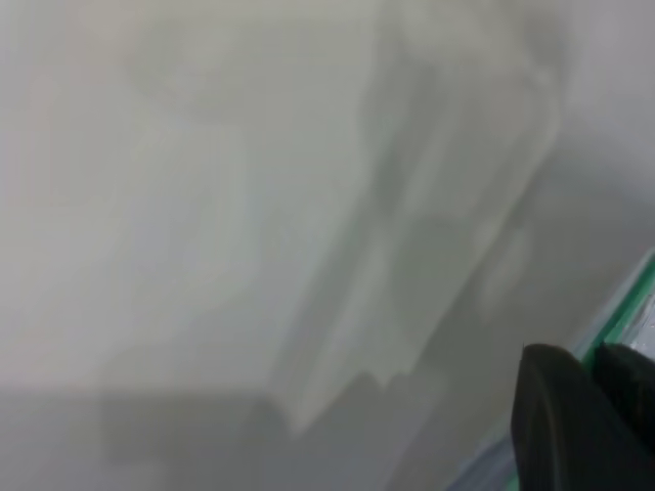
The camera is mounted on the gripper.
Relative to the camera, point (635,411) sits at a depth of 10.1 cm.
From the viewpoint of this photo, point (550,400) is 10.9 cm away.
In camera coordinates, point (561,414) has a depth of 10.1 cm.
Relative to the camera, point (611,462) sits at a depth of 8.4 cm.
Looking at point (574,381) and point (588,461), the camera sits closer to point (588,461).
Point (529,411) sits 12.7 cm from the camera.
